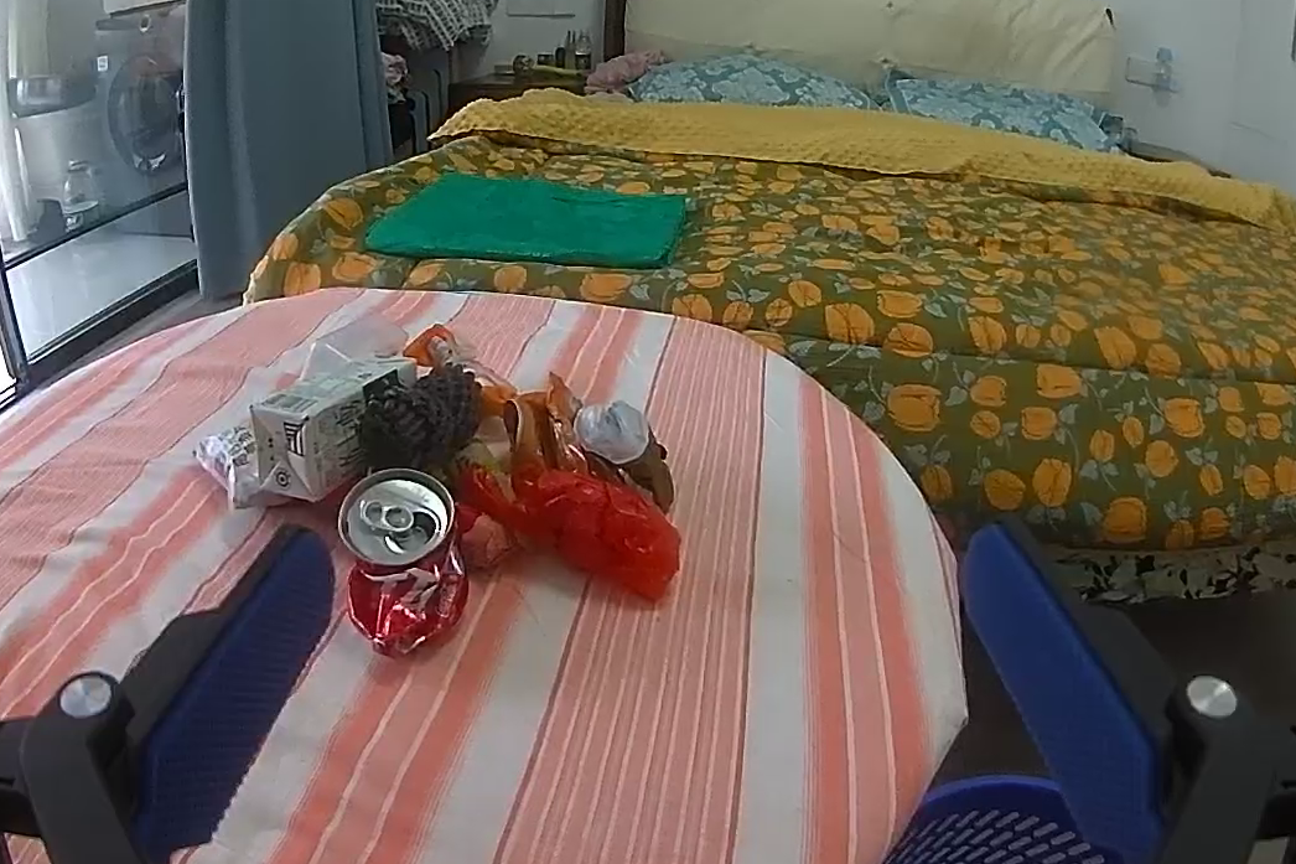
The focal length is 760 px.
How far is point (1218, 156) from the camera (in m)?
2.27
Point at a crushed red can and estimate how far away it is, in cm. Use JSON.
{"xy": [408, 577], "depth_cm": 30.6}
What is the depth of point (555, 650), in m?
0.33
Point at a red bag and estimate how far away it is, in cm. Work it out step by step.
Pixel: (600, 526)
Opposite edges: (555, 551), (593, 476)
Span in the image = √((593 - 555)² + (551 - 476)²) = 84 px
Physical span ≈ 4.3 cm
Depth = focal length × physical span / span in the image = 760 × 4.3 / 84 = 38.9 cm
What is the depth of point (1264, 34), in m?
1.92
